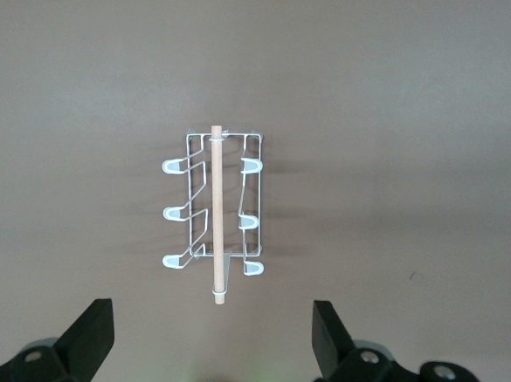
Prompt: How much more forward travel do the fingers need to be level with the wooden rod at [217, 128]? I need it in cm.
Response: 28.1 cm.

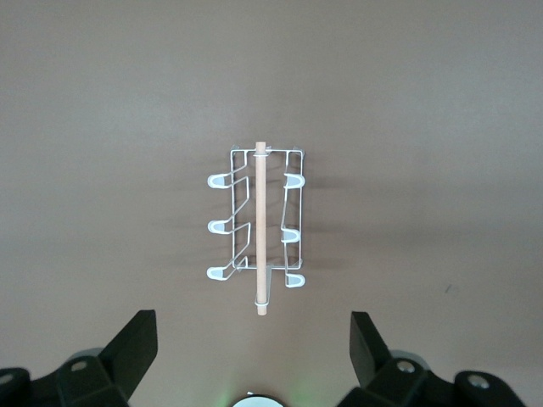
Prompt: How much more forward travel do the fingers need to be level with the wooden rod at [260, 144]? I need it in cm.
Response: 28.3 cm.

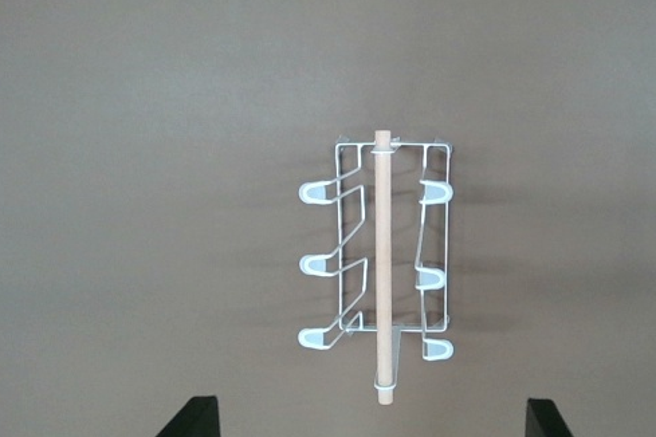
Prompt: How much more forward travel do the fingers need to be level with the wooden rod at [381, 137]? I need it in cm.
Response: 28.2 cm.

